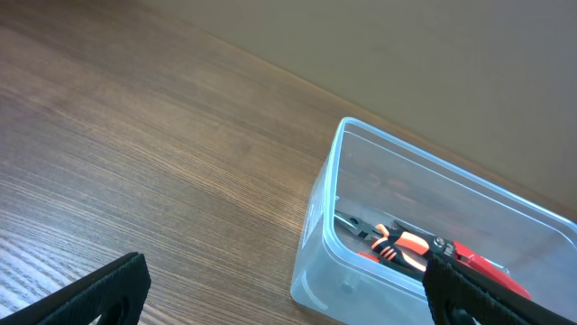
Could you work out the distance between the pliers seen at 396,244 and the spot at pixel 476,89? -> around 38.7 cm
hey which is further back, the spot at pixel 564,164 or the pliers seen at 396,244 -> the spot at pixel 564,164
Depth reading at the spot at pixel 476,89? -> around 54.8 cm
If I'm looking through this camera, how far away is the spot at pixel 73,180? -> around 26.0 cm
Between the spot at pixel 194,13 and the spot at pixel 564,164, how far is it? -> around 81.7 cm
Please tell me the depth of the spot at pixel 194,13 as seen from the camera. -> around 59.9 cm
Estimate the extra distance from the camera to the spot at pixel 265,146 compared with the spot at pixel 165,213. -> around 13.0 cm
